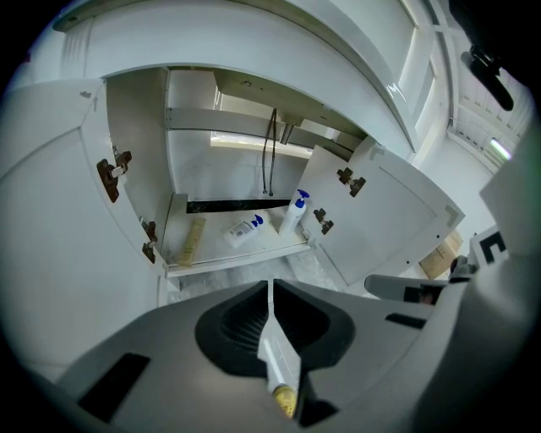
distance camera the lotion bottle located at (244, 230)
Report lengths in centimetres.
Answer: It's 44.1cm away.
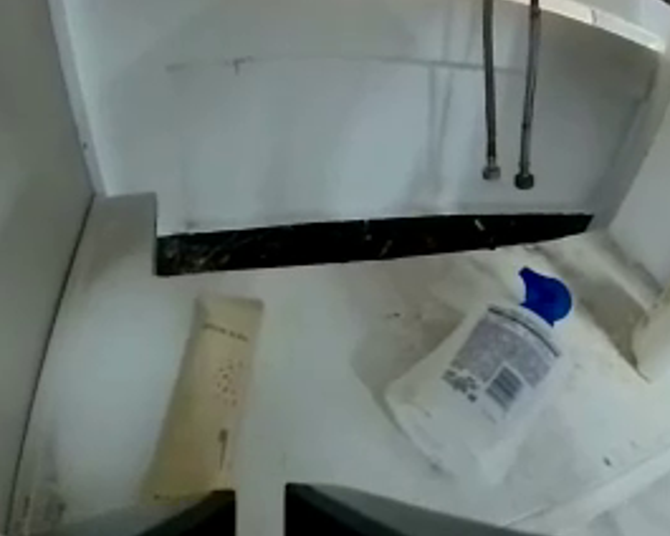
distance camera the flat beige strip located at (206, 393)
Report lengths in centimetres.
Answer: It's 20.8cm away.
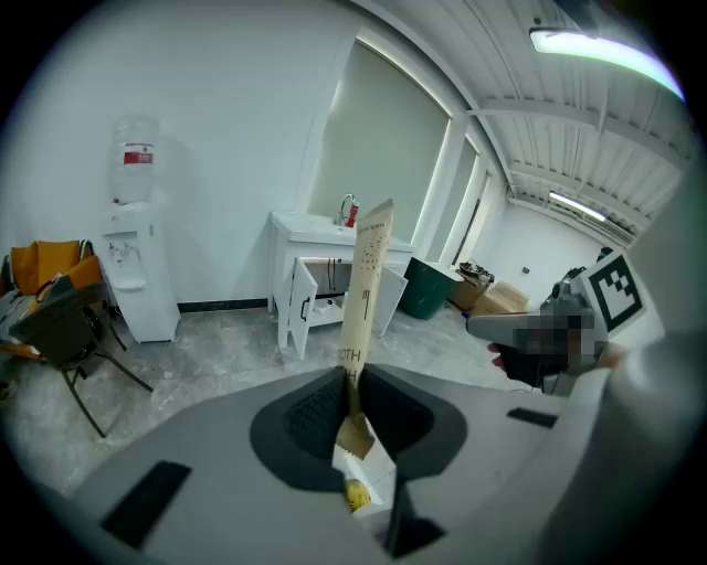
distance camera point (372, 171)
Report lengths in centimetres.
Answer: It's 140.6cm away.
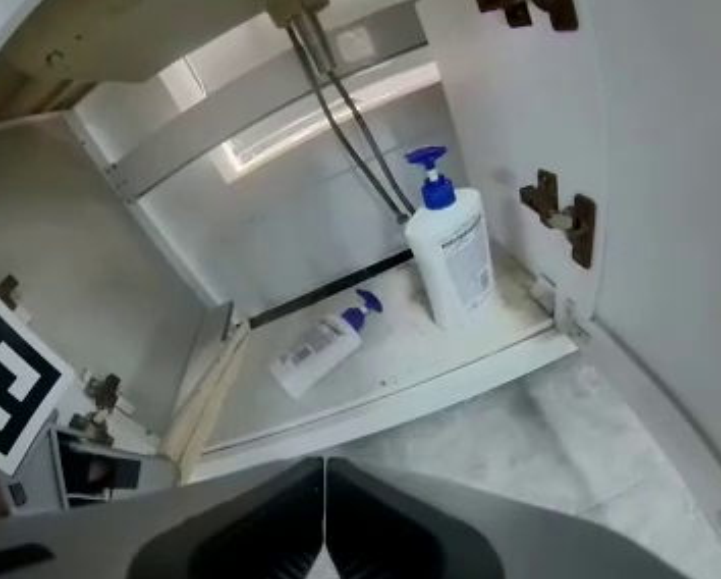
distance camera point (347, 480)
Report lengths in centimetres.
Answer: It's 8.5cm away.
